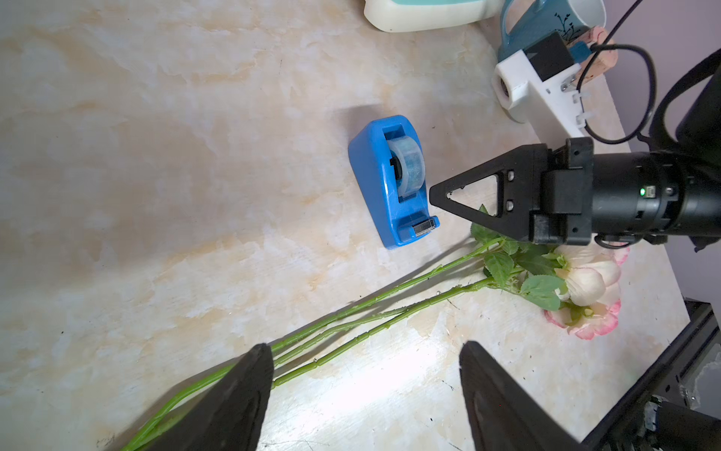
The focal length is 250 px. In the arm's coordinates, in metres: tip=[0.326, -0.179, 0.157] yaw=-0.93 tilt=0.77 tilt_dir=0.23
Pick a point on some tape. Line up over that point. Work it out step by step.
Tape: at (404, 147)
Going straight down, the gripper lands at: (306, 312)
Offset right in the picture ~ 0.069 m
Offset up in the picture ~ 0.132 m
Picture right, in the arm's axes = (cos(yaw), sin(yaw)) = (cos(-0.93), sin(-0.93)) = (0.598, -0.802)
Picture up, in the arm's axes = (-sin(yaw), cos(yaw)) = (0.802, 0.598)
Move = offset right * picture right + offset up * picture up = 0.069 * (0.598, -0.802) + 0.132 * (0.802, 0.598) = (0.147, 0.024) m
Goal = tip + move = (0.326, -0.179) + (0.147, 0.024) = (0.473, -0.155) m
Length of the move = sqrt(0.147**2 + 0.024**2) = 0.149 m
Lined up before the move (within 0.02 m)? 0.149 >= 0.02, so no
